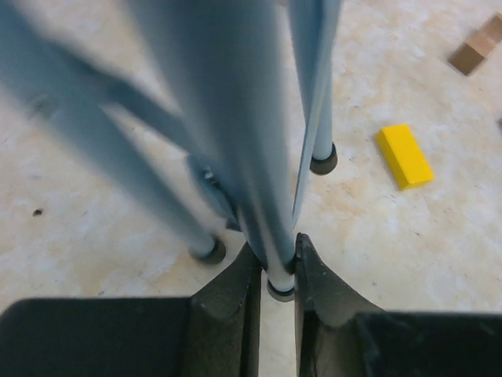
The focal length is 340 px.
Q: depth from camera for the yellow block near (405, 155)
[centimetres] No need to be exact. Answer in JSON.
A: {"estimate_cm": 26}
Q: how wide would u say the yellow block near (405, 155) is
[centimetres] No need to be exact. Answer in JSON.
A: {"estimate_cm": 3}
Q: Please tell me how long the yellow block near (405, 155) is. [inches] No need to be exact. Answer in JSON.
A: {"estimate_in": 2}
